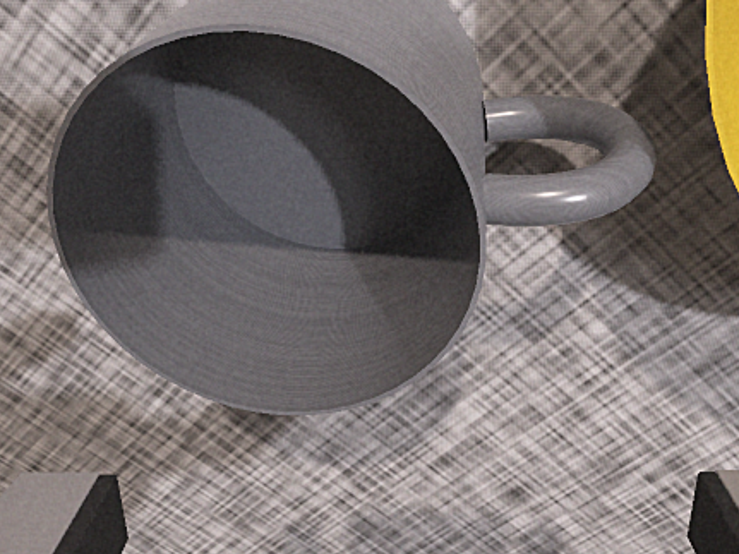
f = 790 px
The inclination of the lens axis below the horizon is 57°.
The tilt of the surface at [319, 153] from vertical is 90°.
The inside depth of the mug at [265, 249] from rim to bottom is 70 mm.
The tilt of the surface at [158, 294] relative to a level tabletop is 90°.
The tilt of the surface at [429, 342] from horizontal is 90°.
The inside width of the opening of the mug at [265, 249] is 80 mm.
